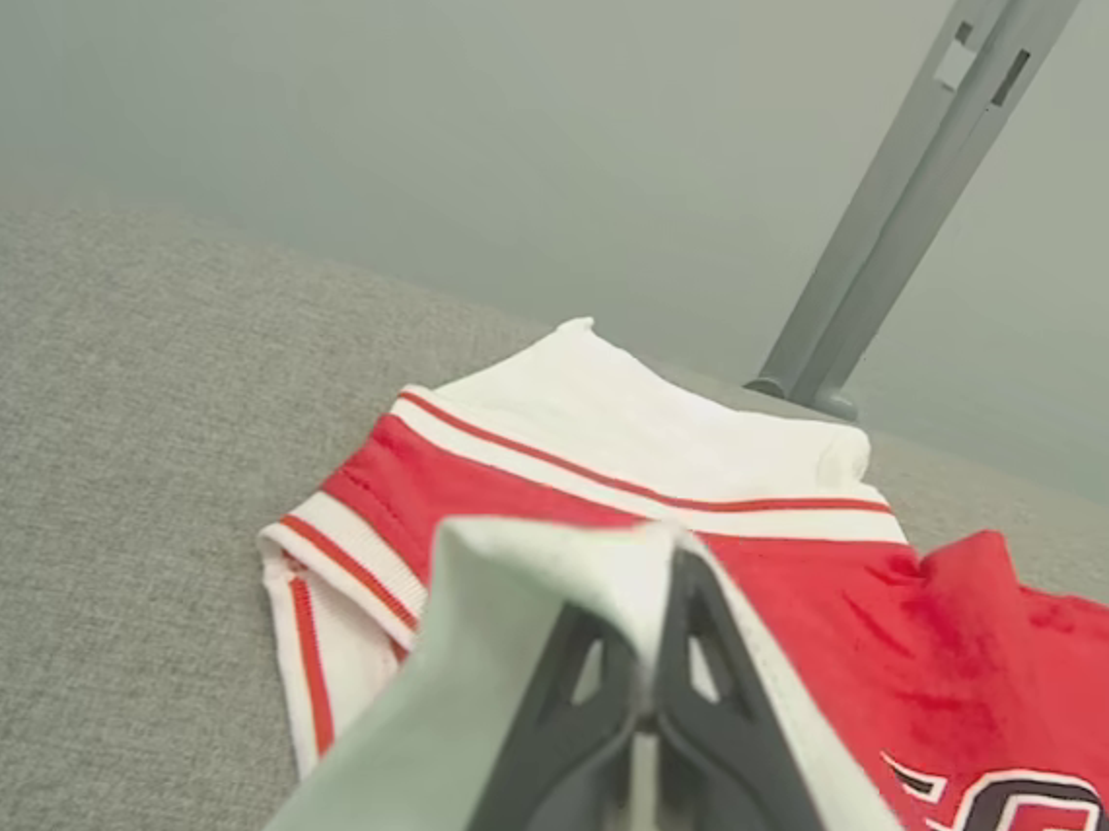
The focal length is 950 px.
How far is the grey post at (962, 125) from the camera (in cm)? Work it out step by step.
Physical span ≈ 6.2 cm
Edges: (906, 95), (993, 143)
Apparent span = √((993 − 906)² + (143 − 95)²) = 99 px
Depth = focal length × physical span ÷ apparent span = 950 × 6.2 ÷ 99 = 59.5 cm
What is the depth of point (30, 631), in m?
0.170
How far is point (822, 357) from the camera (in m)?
0.668
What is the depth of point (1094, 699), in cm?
27.1
